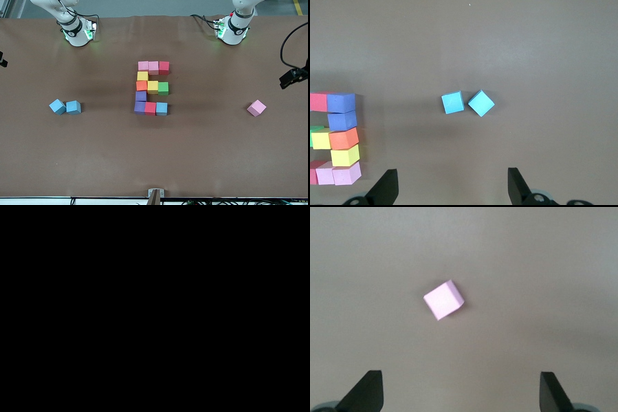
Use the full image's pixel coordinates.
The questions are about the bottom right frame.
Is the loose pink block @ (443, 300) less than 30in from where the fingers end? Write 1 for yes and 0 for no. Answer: 1
